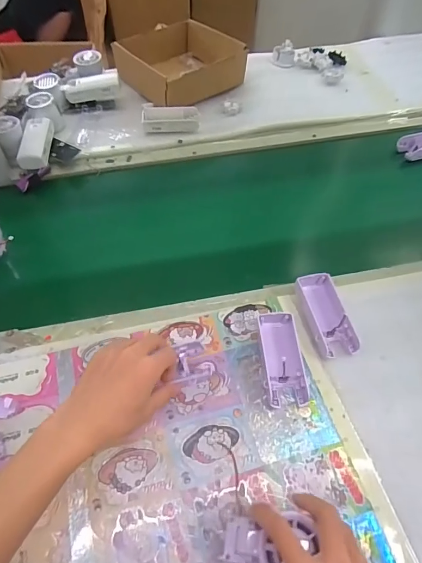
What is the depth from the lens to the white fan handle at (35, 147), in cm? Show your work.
Edges: (40, 117), (30, 170)
True size parallel to the image plane ≈ 9.5 cm
Size in the image = √((40 - 30)² + (170 - 117)²) = 54 px
Focal length ≈ 370 px
Depth = focal length · true size / size in the image = 370 · 9.5 / 54 = 65.1 cm
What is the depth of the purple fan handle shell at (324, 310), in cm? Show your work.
Edges: (306, 275), (342, 355)
True size parallel to the image plane ≈ 11.1 cm
Size in the image = √((342 - 306)² + (355 - 275)²) = 88 px
Depth = focal length · true size / size in the image = 370 · 11.1 / 88 = 46.7 cm
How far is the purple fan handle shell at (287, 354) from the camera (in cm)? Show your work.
Edges: (273, 312), (290, 403)
True size parallel to the image plane ≈ 11.1 cm
Size in the image = √((290 - 273)² + (403 - 312)²) = 93 px
Depth = focal length · true size / size in the image = 370 · 11.1 / 93 = 44.2 cm
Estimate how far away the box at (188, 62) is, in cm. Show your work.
Edges: (122, 81), (245, 44)
True size parallel to the image plane ≈ 27.1 cm
Size in the image = √((245 - 122)² + (81 - 44)²) = 128 px
Depth = focal length · true size / size in the image = 370 · 27.1 / 128 = 78.3 cm
